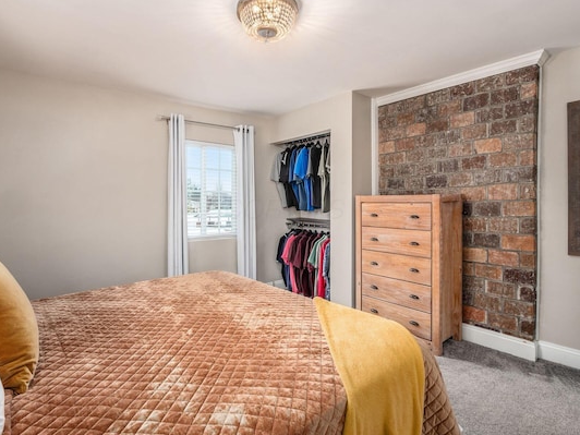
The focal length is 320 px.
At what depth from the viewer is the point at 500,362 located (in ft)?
8.60

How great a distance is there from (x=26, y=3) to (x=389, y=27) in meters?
2.20

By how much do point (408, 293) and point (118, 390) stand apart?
2424 mm

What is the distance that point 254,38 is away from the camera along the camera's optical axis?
2010mm

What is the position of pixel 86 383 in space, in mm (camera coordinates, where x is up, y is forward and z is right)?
(-558, 1079, -687)

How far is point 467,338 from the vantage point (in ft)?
9.88

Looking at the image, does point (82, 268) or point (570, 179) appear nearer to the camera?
point (570, 179)

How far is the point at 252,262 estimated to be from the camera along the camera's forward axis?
13.5 feet

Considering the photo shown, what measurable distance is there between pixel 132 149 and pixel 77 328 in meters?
2.25

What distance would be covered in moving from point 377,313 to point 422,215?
103 centimetres

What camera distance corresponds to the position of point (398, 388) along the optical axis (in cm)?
123

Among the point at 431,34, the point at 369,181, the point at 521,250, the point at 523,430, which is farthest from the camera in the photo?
the point at 369,181

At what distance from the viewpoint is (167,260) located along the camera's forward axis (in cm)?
356

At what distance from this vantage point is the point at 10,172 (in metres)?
2.65

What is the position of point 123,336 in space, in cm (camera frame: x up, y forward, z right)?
(-54, 145, -75)

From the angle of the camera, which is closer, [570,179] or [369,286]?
[570,179]

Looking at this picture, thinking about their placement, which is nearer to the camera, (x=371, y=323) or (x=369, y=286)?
(x=371, y=323)

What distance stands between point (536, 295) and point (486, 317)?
1.35 feet

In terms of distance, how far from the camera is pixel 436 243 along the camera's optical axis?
266cm

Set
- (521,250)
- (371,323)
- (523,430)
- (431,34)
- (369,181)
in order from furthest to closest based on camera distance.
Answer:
(369,181)
(521,250)
(431,34)
(523,430)
(371,323)

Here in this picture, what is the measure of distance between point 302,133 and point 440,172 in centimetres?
164

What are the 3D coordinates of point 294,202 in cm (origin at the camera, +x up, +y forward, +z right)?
(21, 432, 6)

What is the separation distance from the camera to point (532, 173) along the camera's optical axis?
2.62 meters
